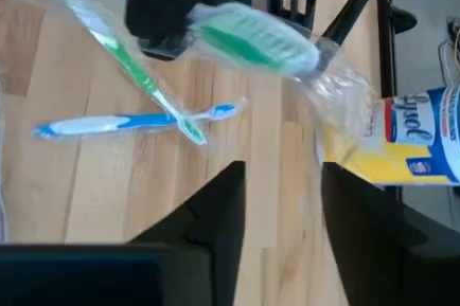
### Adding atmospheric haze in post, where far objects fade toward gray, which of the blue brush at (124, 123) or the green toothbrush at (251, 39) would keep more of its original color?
The green toothbrush.

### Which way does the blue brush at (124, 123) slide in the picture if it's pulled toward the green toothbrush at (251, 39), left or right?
Right.

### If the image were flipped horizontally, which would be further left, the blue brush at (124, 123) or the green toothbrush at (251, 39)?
The green toothbrush.

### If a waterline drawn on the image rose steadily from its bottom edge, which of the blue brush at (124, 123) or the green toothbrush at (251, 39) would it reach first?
The blue brush.

